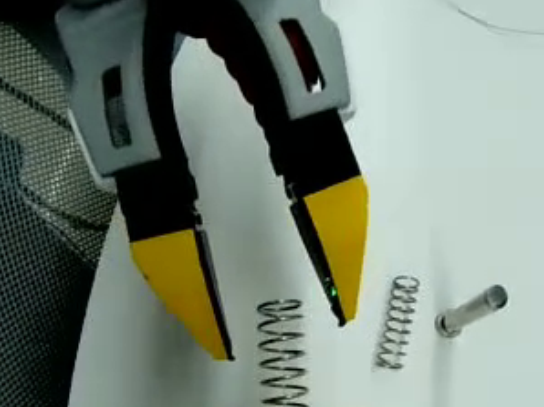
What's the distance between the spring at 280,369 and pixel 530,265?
Approximately 17.7 cm.
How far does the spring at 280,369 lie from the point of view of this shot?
The depth is 18.6 cm.
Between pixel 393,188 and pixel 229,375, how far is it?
My estimate is 15.3 cm.
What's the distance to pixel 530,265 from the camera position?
Looks like 21.4 cm.
